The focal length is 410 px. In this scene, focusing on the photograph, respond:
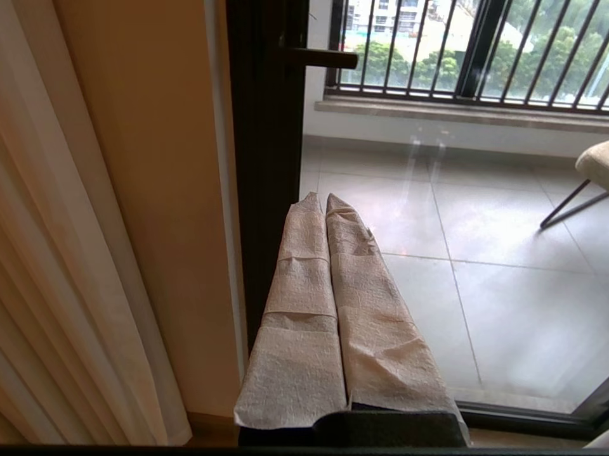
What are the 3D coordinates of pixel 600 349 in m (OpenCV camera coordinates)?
(0.999, 0.414, 1.407)

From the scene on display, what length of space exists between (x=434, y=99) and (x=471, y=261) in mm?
906

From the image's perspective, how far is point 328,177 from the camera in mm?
2012

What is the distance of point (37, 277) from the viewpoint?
56.5cm

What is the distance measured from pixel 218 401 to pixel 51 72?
33.68 inches

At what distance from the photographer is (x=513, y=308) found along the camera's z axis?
4.985ft

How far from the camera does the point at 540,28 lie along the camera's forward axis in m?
1.874

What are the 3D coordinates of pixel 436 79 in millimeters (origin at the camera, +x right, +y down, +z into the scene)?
(658, -740, 2096)

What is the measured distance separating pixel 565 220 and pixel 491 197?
12.50 inches

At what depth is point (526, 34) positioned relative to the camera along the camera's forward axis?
187.9 cm

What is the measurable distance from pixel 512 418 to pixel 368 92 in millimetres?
1578

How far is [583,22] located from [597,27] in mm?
64

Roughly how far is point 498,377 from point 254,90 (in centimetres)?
120.7

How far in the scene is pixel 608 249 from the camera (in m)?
1.724

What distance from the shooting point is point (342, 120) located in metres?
2.147

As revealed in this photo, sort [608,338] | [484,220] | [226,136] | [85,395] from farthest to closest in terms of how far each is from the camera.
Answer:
[484,220], [608,338], [85,395], [226,136]

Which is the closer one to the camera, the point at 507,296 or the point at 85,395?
the point at 85,395

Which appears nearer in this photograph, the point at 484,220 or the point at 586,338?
the point at 586,338

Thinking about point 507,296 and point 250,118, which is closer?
point 250,118

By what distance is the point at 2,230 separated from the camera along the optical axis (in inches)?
20.67

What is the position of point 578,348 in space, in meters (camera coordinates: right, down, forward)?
(0.926, 0.411, 1.408)

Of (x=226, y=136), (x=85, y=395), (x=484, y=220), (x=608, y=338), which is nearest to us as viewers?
(x=226, y=136)

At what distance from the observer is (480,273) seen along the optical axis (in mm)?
1635
